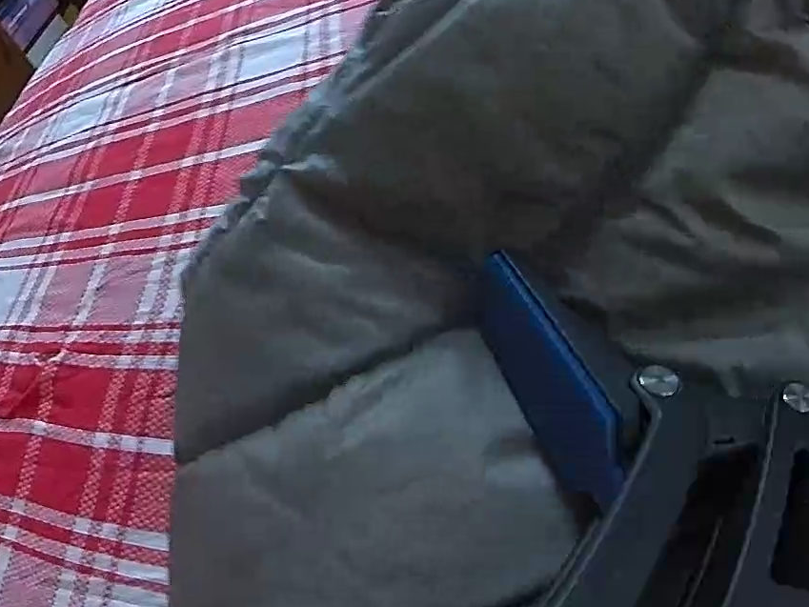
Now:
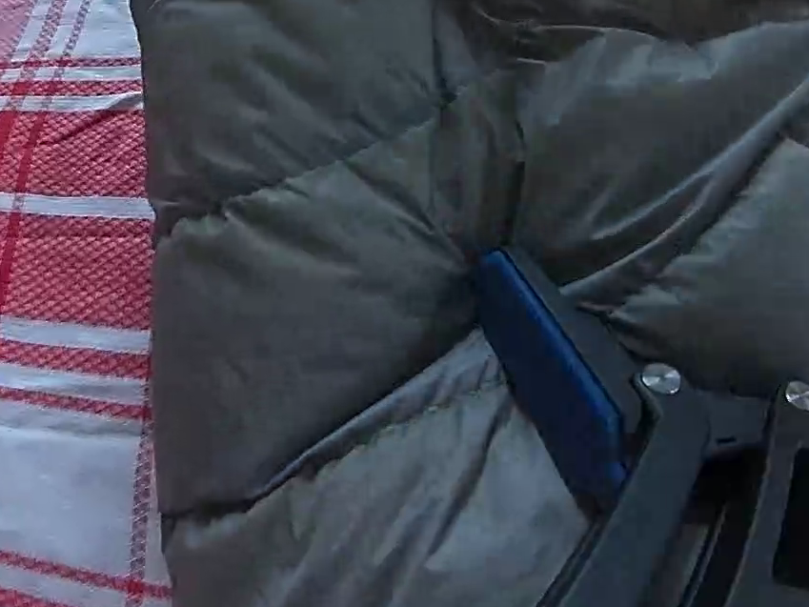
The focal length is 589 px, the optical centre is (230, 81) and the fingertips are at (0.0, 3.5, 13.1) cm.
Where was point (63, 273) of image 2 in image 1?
[170, 497]
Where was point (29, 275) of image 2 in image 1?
[147, 499]
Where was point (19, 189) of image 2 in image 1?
[141, 433]
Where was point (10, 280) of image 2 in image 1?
[134, 503]
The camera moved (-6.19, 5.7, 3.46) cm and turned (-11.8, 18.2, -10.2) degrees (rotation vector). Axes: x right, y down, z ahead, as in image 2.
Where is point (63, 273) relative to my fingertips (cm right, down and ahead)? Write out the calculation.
In image 1: (170, 497)
Lens distortion: too large to triangulate
Depth ≈ 16.1 cm
Right of the camera ≈ -4.9 cm
Down from the camera ≈ 5.6 cm
Offset = (right, down, depth) - fingertips = (-4.9, 5.6, 16.1) - (0.0, 3.5, 13.1) = (-4.9, 2.1, 3.0) cm
Between the fingers? no
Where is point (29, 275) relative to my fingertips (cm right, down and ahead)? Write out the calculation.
In image 1: (147, 499)
Lens distortion: too large to triangulate
Depth ≈ 16.2 cm
Right of the camera ≈ -6.0 cm
Down from the camera ≈ 5.8 cm
Offset = (right, down, depth) - fingertips = (-6.0, 5.8, 16.2) - (0.0, 3.5, 13.1) = (-6.0, 2.3, 3.1) cm
Between the fingers? no
